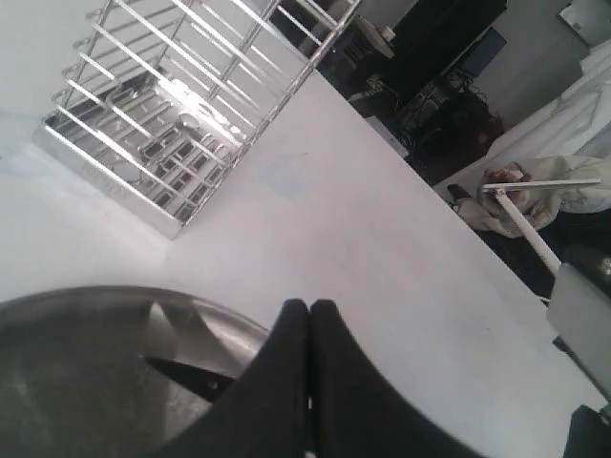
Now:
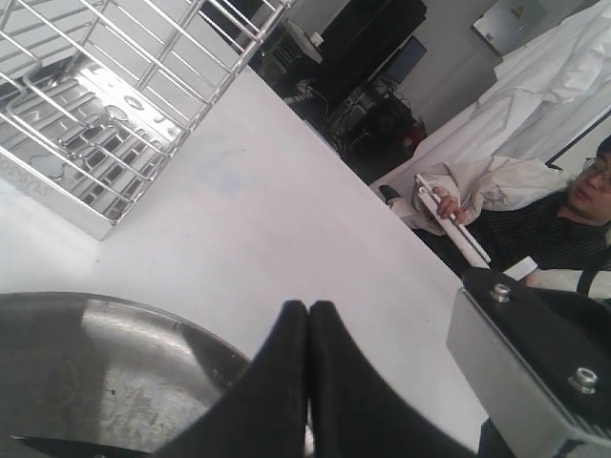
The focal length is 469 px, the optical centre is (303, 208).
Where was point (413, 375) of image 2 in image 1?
[468, 383]
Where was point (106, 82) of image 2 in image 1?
[182, 91]
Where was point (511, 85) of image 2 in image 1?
[598, 80]
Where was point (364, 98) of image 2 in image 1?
[437, 93]
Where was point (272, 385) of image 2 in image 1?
on the gripper
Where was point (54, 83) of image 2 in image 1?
[135, 94]
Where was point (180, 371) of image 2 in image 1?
[236, 363]
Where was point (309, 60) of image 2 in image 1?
[380, 55]
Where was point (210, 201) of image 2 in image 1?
[271, 204]
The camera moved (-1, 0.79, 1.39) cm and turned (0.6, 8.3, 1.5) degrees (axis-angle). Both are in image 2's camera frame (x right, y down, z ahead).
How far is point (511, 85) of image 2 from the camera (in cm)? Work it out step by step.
In image 1: (598, 80)
Lens distortion: small
With the camera's turn undone = (598, 80) rotated by (-0.6, -8.3, -1.5) degrees = (507, 88)
Disparity in x = 507 - 511 = -4 px, too small to triangulate
Estimated depth ≈ 190.5 cm
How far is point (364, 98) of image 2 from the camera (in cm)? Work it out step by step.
In image 1: (437, 93)
Lens distortion: small
With the camera's turn undone = (437, 93) rotated by (-0.6, -8.3, -1.5) degrees = (363, 99)
Disparity in x = 363 - 364 = -1 px, too small to triangulate
Estimated depth ≈ 361.9 cm
